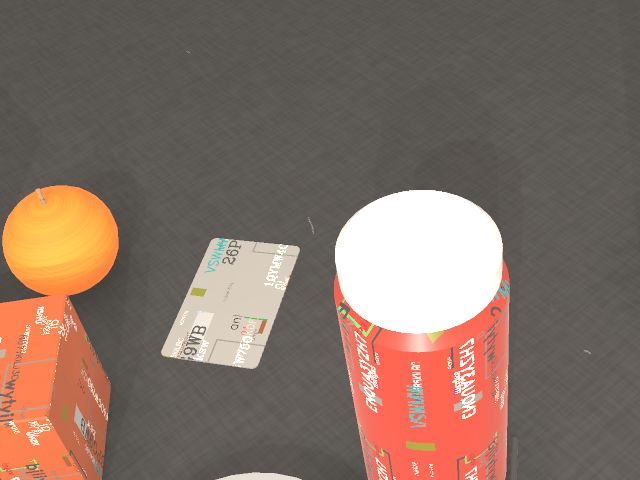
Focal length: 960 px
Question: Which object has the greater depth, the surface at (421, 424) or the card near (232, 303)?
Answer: the card near (232, 303)

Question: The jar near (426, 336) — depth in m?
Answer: 0.324m

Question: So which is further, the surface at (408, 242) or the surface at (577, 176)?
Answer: the surface at (577, 176)

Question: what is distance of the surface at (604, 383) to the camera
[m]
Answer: 0.459m

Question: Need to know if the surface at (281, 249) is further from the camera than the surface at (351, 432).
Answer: yes

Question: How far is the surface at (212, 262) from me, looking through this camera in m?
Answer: 0.547m

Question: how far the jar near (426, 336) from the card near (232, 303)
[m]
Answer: 0.216m

